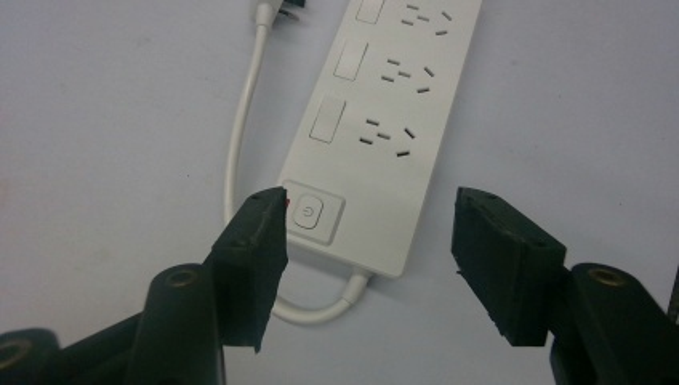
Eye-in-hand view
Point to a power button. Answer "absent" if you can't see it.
(309, 212)
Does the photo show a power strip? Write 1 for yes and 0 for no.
1
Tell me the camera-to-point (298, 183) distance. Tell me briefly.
20.1 cm.
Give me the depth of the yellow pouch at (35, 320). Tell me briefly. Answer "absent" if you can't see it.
absent
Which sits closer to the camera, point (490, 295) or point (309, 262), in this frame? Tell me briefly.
point (490, 295)
